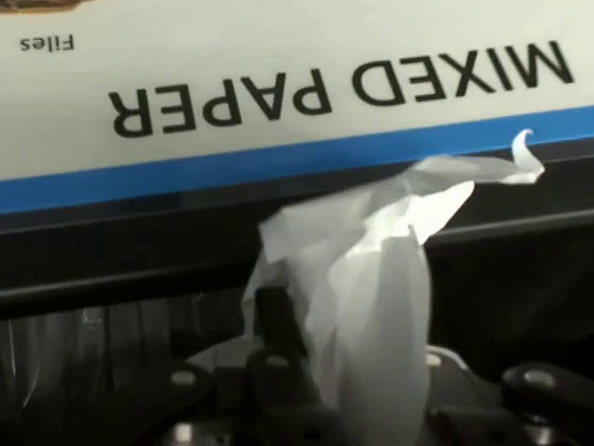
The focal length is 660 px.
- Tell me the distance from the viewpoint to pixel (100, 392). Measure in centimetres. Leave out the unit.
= 51
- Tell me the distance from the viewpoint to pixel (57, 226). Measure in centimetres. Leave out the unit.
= 18
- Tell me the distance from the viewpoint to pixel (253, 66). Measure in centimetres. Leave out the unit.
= 21
